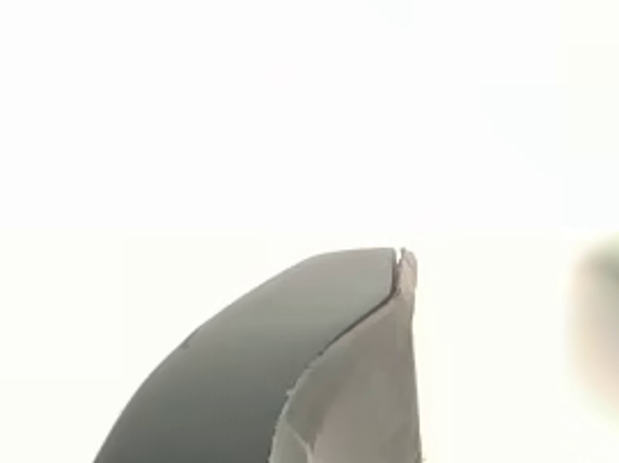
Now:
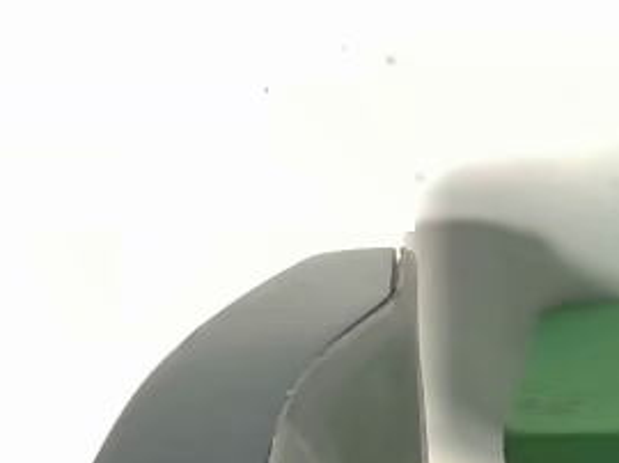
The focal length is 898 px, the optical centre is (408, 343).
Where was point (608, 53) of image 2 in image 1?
out of view
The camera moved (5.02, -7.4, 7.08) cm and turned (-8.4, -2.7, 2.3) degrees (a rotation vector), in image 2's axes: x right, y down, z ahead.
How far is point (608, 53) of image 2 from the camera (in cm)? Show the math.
Match in image 1: out of view, so can't triangulate
Depth by eye ≈ 13.1 cm
